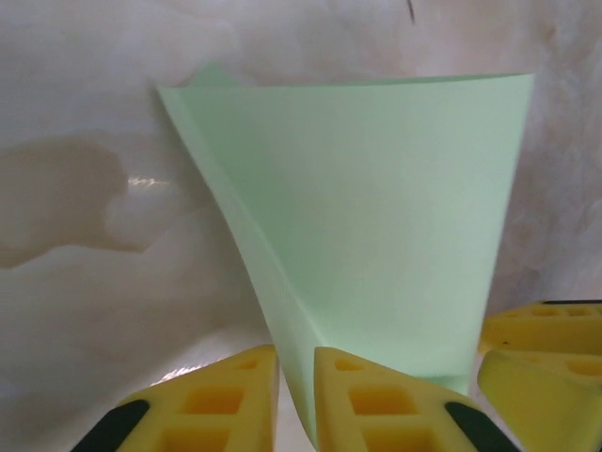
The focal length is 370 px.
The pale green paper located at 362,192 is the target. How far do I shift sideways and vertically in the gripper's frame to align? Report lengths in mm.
20 millimetres to the right, 30 millimetres up

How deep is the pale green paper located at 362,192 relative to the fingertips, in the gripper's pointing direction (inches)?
1.7 inches

